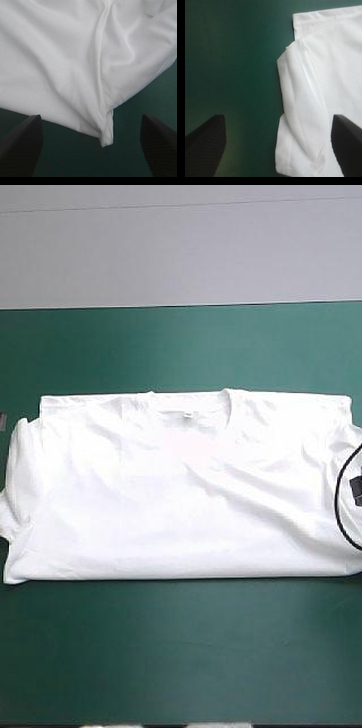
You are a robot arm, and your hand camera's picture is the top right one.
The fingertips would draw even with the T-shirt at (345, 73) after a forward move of 200 mm.
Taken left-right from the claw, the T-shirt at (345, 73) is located 118 mm right.
